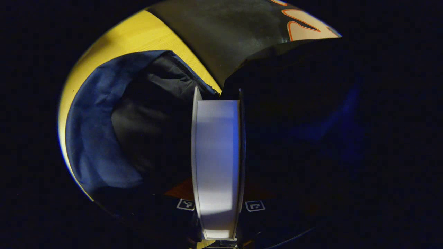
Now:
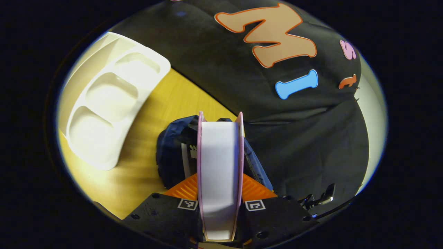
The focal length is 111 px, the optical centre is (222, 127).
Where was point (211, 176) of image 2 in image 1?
moved
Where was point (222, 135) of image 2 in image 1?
moved
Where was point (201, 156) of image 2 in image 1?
moved
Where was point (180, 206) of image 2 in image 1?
on the gripper
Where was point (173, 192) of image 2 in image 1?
on the gripper
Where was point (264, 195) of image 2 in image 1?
on the gripper
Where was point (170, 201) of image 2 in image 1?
on the gripper
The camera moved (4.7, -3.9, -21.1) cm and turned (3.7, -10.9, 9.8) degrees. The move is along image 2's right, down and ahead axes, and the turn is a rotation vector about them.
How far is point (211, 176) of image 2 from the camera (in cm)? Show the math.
Same point in image 1: it moved, so can't triangulate
Depth: about 8.7 cm
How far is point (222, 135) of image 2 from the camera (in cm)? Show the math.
Same point in image 1: it moved, so can't triangulate
Depth: about 9.8 cm
